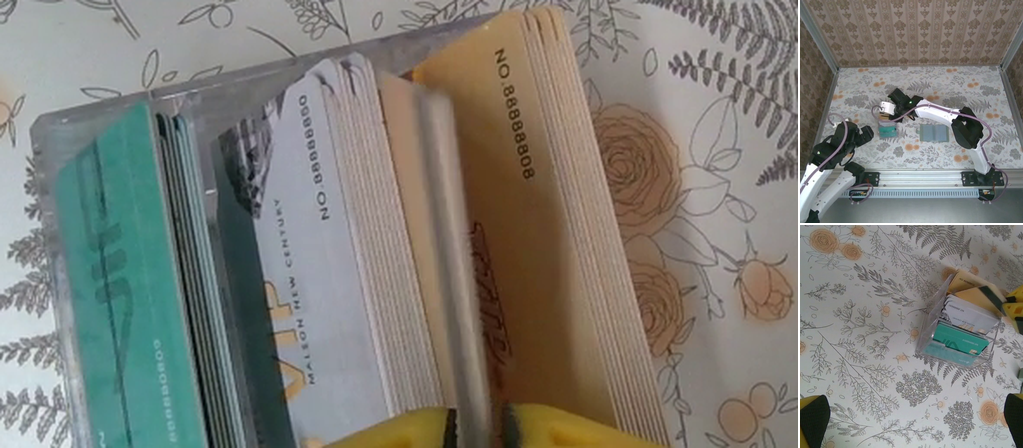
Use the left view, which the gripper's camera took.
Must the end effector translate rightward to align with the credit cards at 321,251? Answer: nope
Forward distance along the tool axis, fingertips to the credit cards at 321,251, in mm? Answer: The credit cards at 321,251 lies ahead of the gripper tips, along the gripper axis, by 43 millimeters.
